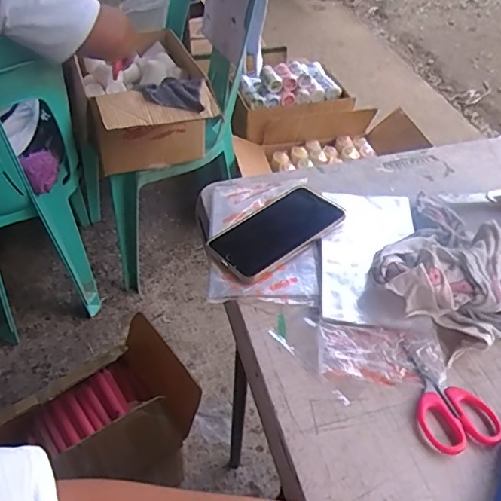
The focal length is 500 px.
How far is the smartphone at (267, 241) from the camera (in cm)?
58.5
